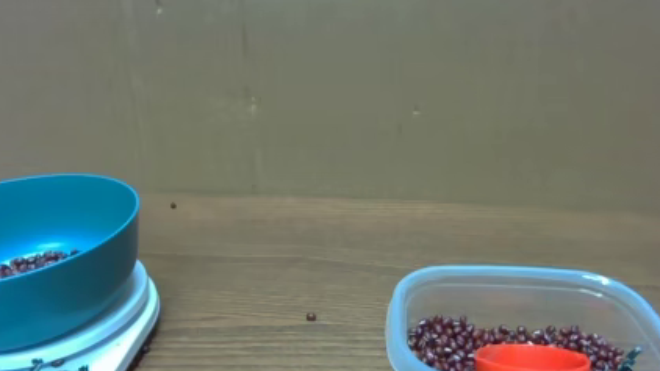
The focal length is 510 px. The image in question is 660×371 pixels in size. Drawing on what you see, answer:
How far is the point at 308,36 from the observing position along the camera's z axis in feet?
1.880

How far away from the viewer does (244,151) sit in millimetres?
636

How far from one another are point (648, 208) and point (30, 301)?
2.051 feet

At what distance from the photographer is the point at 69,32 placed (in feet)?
2.010

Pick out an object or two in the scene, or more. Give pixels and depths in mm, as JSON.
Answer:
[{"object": "bowl", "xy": [0, 265], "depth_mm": 410}]

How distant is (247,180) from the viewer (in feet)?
2.134

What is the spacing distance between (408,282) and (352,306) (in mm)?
114

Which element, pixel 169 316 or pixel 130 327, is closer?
pixel 130 327

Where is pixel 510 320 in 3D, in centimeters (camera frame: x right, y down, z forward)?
(12.5, 9.3, 34.2)

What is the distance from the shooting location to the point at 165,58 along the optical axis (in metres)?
0.607

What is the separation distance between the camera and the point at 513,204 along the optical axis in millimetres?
609

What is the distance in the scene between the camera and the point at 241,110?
0.617m

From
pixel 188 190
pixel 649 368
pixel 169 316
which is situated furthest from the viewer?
pixel 188 190

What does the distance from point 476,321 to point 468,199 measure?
0.290 meters

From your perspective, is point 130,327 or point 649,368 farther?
point 130,327

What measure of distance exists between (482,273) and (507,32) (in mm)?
311

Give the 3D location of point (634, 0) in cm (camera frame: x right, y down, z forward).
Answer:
(30.8, -18.6, 51.0)

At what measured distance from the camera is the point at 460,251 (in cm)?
51.0
